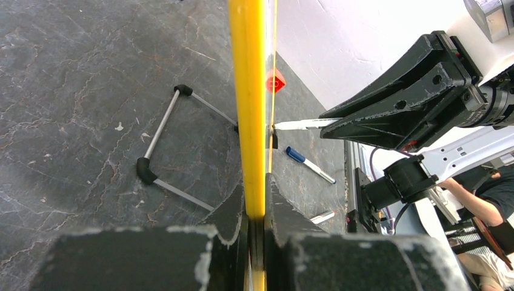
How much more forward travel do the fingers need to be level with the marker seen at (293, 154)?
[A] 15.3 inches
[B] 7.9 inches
[B] 7.9 inches

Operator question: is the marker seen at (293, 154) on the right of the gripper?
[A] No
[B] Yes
[B] Yes

